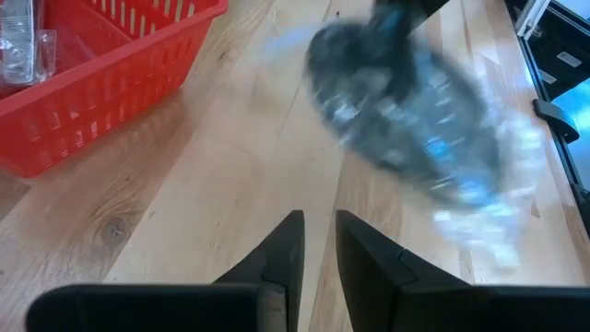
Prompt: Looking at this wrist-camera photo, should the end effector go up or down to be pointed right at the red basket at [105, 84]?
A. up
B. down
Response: A.

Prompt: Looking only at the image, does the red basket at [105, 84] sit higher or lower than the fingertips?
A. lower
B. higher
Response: B.

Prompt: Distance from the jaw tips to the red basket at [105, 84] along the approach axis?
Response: 0.012 m

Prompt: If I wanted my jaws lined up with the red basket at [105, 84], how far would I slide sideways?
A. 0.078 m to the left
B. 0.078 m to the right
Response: A.

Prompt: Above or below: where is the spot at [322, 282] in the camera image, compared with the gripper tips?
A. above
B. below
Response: B.

